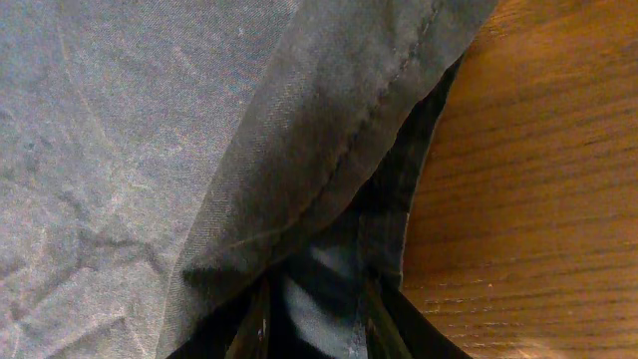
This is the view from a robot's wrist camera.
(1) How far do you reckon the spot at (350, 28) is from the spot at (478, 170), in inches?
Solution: 1.9 inches
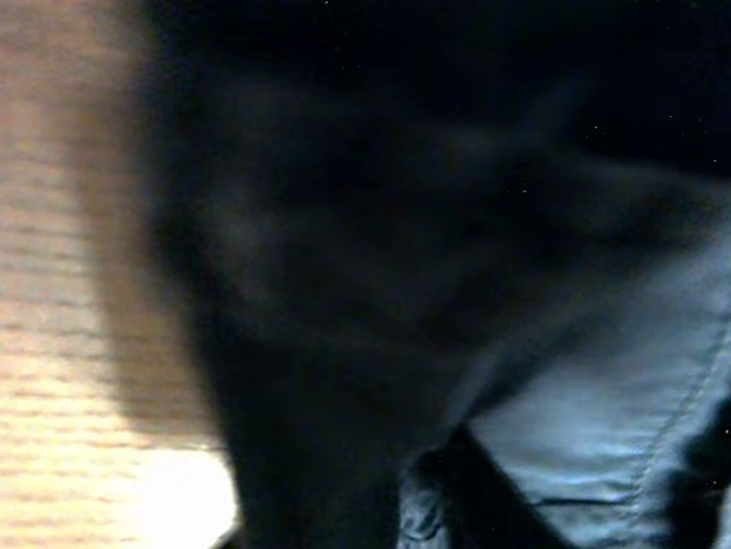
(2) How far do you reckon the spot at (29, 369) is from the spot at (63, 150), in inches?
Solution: 1.5 inches
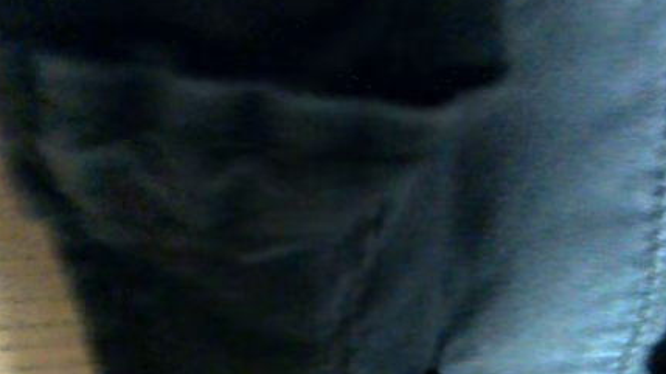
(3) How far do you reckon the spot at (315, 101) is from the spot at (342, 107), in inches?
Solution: 0.2 inches
